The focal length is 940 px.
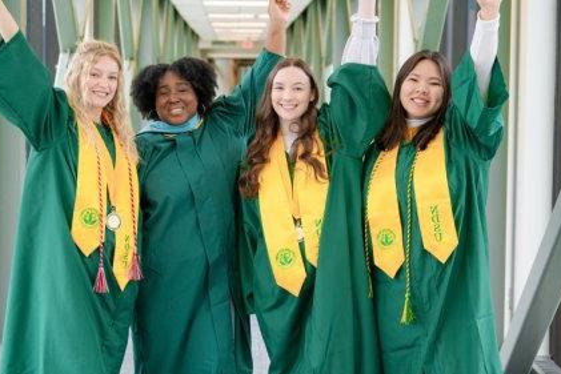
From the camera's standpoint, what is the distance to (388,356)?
2684 millimetres

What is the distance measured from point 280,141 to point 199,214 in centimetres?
33

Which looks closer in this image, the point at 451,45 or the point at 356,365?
the point at 356,365

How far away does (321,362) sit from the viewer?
2.68 metres

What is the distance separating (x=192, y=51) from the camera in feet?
66.5

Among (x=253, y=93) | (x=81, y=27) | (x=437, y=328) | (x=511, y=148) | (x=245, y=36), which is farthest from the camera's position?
(x=245, y=36)

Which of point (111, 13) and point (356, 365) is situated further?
point (111, 13)

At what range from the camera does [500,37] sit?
188 inches

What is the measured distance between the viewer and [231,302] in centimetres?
287

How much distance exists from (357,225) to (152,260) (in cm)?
63

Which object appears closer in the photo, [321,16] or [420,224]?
[420,224]

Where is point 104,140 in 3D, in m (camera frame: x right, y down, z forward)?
(-0.52, -0.14, 2.75)

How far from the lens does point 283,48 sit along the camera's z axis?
3108mm

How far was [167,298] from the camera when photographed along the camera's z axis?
2809 mm

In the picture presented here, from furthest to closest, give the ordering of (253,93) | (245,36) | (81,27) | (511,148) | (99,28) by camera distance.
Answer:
1. (245,36)
2. (99,28)
3. (81,27)
4. (511,148)
5. (253,93)

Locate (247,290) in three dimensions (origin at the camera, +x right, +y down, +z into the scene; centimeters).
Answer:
(-10, 32, 286)

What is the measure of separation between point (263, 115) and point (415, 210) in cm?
55

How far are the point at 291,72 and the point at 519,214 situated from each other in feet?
7.51

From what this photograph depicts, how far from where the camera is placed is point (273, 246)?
8.96 feet

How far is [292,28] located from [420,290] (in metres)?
15.6

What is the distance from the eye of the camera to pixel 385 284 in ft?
8.76

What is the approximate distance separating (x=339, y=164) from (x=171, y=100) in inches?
23.5

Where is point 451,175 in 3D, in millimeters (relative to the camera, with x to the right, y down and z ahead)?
(473, -33, 2612)
